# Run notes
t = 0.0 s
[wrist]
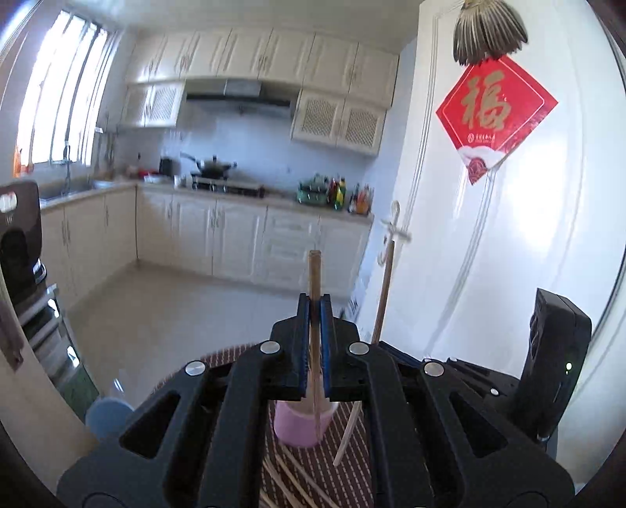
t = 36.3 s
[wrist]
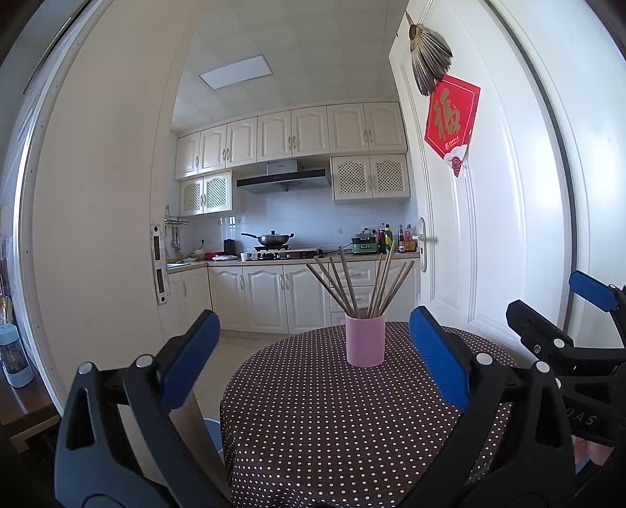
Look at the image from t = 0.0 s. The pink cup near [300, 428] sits 25 cm from the camera.
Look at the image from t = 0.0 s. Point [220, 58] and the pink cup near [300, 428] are 232 cm apart.
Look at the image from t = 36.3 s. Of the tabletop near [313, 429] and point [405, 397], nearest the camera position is the tabletop near [313, 429].
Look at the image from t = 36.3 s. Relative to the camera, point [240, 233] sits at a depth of 273 cm.
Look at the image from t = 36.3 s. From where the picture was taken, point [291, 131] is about 226 cm away.
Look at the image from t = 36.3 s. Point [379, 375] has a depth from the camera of 40 cm.
